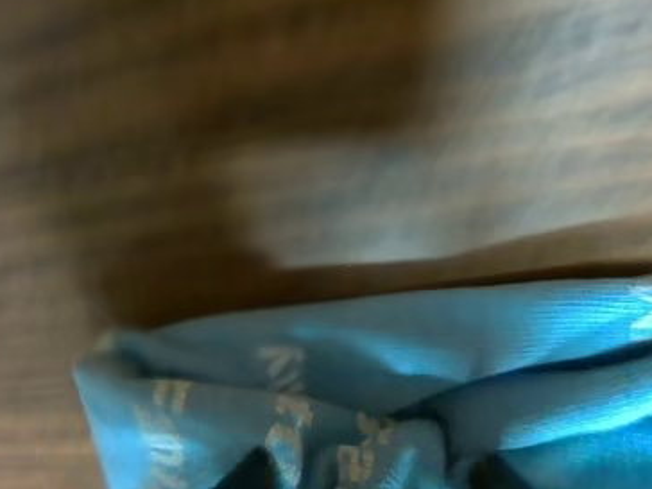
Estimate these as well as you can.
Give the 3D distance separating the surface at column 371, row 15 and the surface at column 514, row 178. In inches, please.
About 1.3 inches.
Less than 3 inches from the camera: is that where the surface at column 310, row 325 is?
no
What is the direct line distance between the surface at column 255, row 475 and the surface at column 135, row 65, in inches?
I'd say 2.3 inches.
